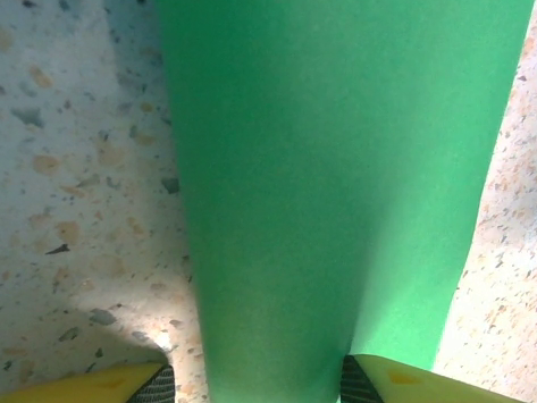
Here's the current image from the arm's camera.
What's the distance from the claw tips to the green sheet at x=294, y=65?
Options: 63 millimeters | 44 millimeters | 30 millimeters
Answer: 63 millimeters
